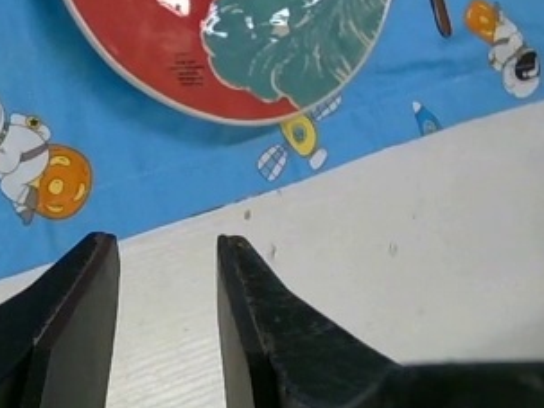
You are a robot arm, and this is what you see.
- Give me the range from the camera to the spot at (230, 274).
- Around 11.9 cm
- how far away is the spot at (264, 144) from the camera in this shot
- Around 39.6 cm
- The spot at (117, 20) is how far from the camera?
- Around 32.8 cm
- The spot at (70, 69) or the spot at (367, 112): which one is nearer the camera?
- The spot at (70, 69)
